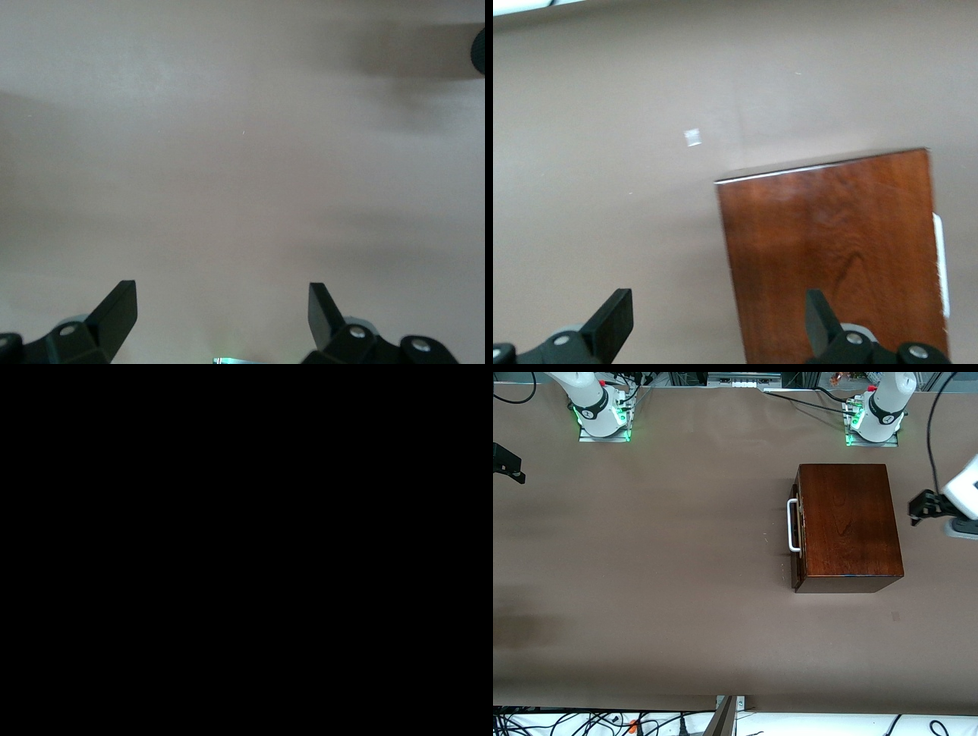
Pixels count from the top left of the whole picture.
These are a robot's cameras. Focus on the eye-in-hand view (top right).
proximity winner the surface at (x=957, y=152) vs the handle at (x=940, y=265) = the handle at (x=940, y=265)
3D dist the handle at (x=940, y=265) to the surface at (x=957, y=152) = 11.5 inches
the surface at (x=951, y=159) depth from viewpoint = 21.3 inches
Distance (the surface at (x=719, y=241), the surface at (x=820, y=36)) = 16.9 inches
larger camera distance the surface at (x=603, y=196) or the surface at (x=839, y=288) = the surface at (x=603, y=196)
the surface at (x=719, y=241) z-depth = 22.9 inches
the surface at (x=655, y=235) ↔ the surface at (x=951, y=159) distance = 23.0 inches
